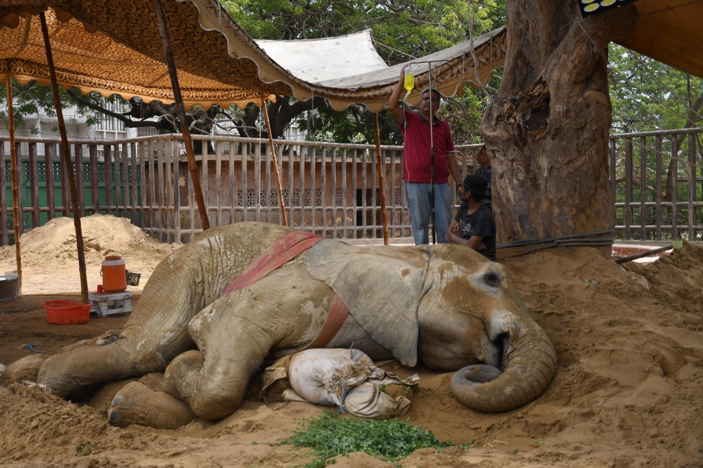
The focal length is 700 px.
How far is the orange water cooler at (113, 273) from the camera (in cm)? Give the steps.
Edge pixels: (113, 255), (113, 292)
Real size ≈ 39.0 cm
Size in pixels = 292 - 255 = 37 px
Depth = focal length * real size / size in pixels = 700 * 39.0 / 37 = 737.8 cm
